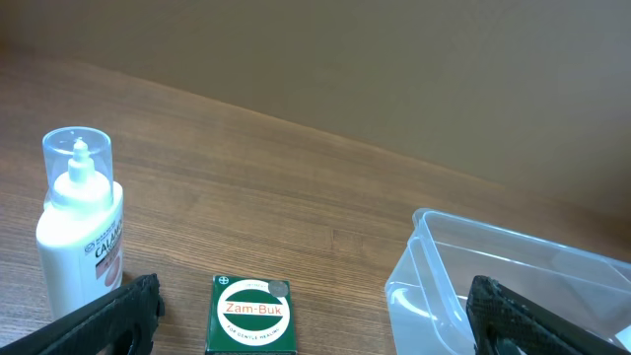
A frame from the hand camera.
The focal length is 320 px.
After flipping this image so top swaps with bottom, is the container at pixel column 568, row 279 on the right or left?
right
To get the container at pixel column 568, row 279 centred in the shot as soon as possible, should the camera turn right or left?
right
